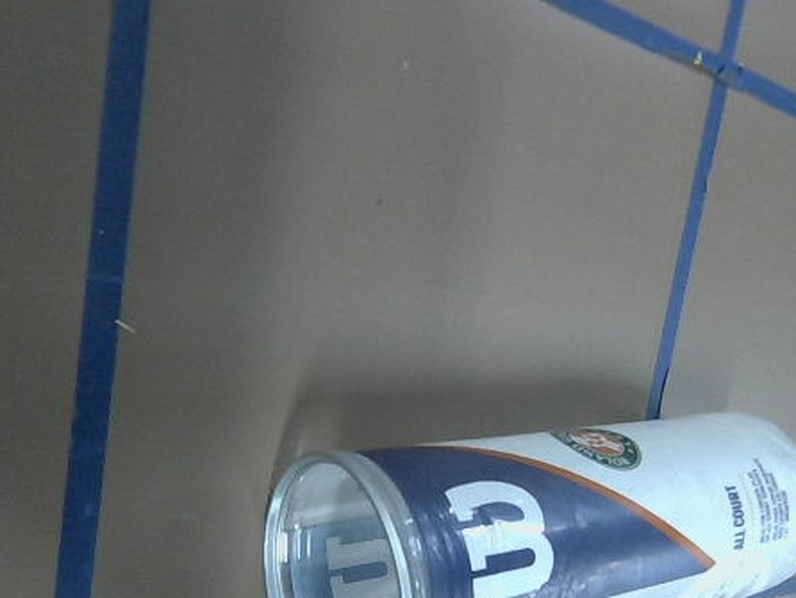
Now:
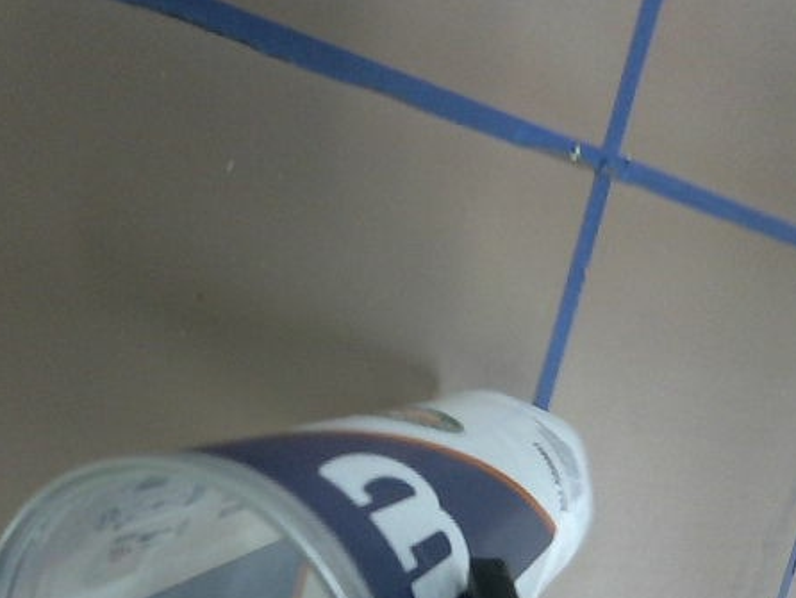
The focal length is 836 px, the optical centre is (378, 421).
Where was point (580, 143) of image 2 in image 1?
[701, 49]
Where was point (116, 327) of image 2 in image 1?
[305, 231]
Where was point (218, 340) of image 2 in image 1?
[394, 245]
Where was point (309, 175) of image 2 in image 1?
[471, 77]
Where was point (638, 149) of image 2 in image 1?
[749, 54]
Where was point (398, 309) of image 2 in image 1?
[549, 217]
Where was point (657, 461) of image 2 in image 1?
[772, 377]
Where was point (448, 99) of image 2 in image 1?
[589, 2]
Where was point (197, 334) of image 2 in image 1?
[376, 239]
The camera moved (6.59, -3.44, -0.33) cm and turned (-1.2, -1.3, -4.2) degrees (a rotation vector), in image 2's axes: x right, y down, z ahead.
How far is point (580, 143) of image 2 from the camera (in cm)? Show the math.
Match in image 1: (701, 49)
Lens distortion: small
Without the rotation = (701, 49) rotated by (1.2, 1.3, 4.2) degrees = (754, 50)
Shift in x = 754 − 580 = 174 px
Pixels from centre = 754 − 378 = 376 px
Depth = (focal length × move right − pixels from centre × move ahead) ÷ shift = (836 × 6.59 − 376 × (-0.33)) ÷ 174 = (5509.24 − (-124.08)) ÷ 174 = 5633.32 ÷ 174 = 32.4 cm
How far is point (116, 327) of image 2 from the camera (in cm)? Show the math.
Match in image 1: (305, 231)
Lens distortion: small
Without the rotation = (305, 231) rotated by (1.2, 1.3, 4.2) degrees = (339, 209)
Shift in x = 339 − 116 = 223 px
Pixels from centre = 339 − 378 = -39 px
Depth = (focal length × move right − pixels from centre × move ahead) ÷ shift = (836 × 6.59 − (-39) × (-0.33)) ÷ 223 = (5509.24 − 12.87) ÷ 223 = 5496.37 ÷ 223 = 24.6 cm
